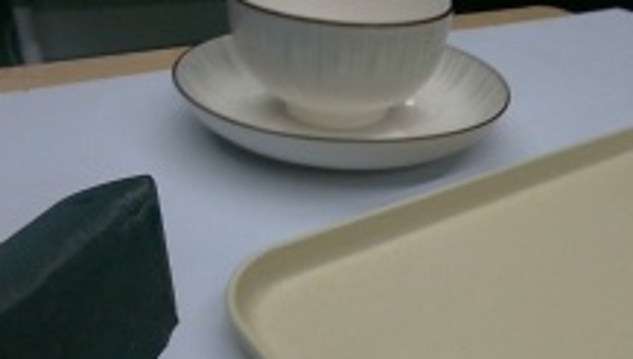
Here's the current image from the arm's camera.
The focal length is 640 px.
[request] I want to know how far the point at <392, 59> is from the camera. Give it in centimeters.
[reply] Around 30.1 centimeters
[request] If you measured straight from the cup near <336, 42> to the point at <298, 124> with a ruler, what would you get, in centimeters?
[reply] Around 7.1 centimeters
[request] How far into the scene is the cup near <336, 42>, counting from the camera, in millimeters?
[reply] Around 292 millimeters
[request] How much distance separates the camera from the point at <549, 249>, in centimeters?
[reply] Around 25.9 centimeters
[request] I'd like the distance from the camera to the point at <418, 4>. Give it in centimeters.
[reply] Around 36.3 centimeters
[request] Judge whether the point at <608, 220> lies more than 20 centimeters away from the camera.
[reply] Yes
